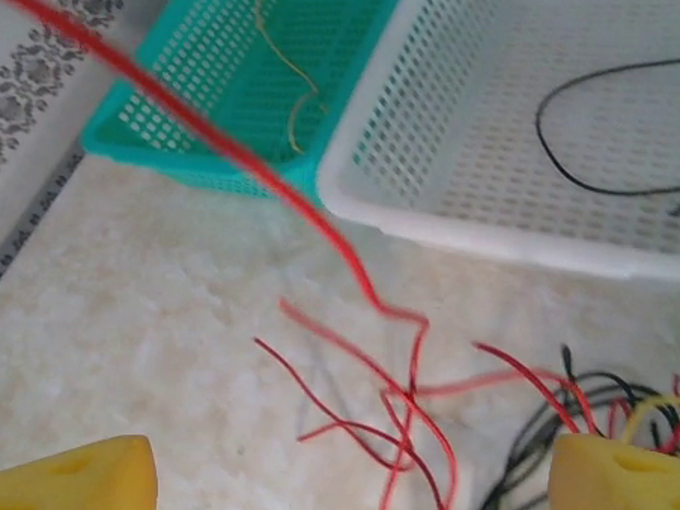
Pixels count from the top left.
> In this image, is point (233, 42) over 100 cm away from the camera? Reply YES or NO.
NO
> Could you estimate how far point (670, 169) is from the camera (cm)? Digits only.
40.6
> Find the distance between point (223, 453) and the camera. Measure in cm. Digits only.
44.2
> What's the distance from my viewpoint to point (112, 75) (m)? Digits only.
0.803
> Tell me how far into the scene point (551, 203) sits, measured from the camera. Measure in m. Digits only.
0.430
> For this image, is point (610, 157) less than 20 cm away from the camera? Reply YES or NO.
NO
